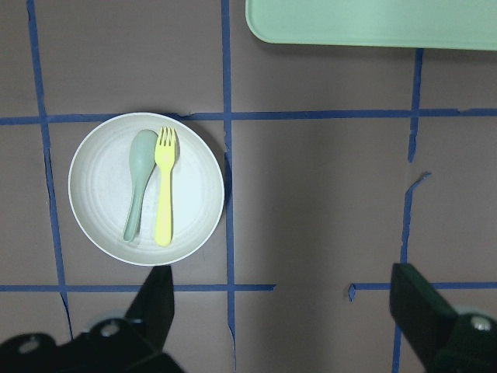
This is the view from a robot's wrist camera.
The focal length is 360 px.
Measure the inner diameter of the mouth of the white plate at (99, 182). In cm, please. 19
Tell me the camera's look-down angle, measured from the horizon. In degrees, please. 78
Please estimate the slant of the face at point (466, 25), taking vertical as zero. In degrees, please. 89
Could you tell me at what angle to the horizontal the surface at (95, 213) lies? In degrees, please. 30
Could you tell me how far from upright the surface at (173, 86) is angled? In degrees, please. 90
